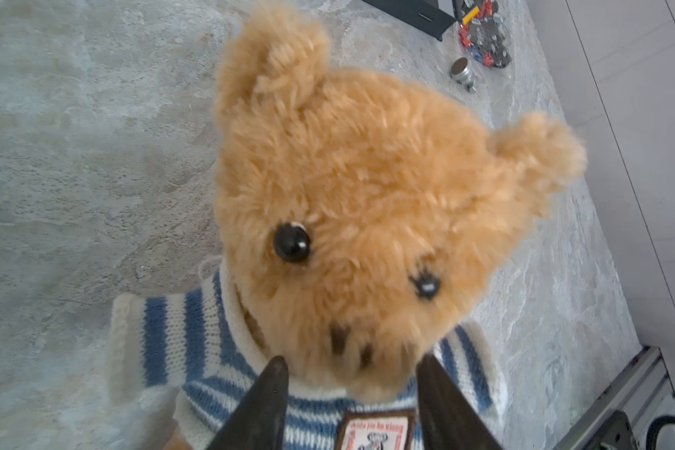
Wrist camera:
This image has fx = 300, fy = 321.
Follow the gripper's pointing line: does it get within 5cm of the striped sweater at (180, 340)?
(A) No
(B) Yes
(A) No
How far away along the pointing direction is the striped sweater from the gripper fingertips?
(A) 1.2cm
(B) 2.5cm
(B) 2.5cm
